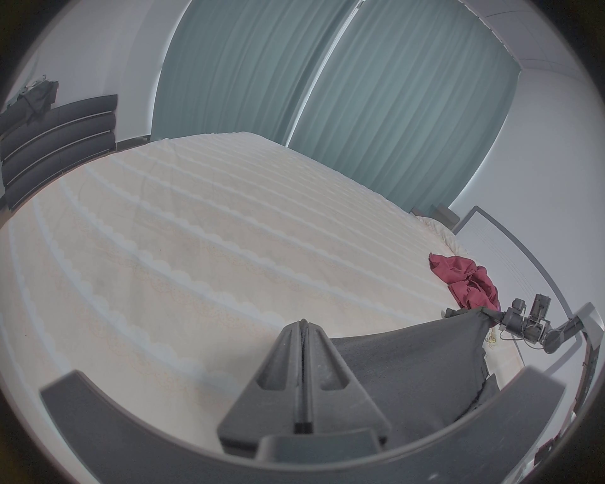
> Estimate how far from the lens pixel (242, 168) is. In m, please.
Pixel (242, 168) is at a depth of 0.46 m.
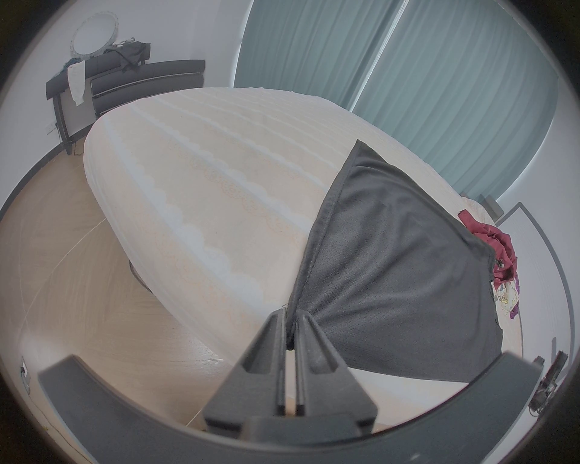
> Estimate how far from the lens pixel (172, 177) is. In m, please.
Pixel (172, 177) is at a depth of 0.13 m.
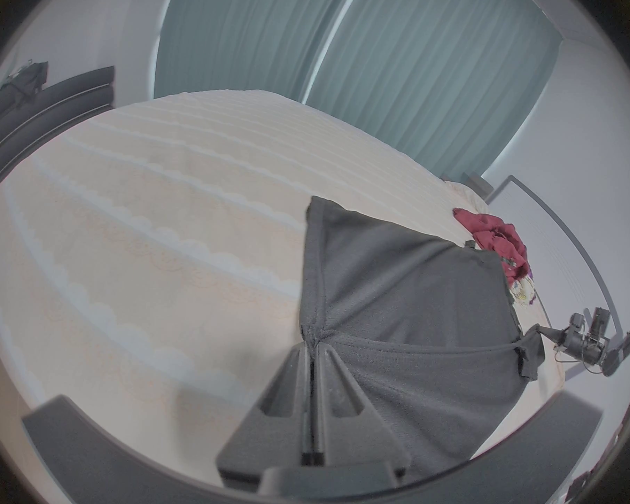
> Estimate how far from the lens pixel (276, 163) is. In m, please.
Pixel (276, 163) is at a depth of 0.26 m.
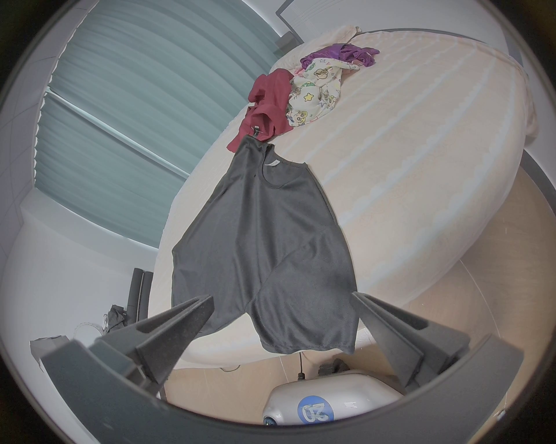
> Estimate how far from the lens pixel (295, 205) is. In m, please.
Pixel (295, 205) is at a depth of 0.24 m.
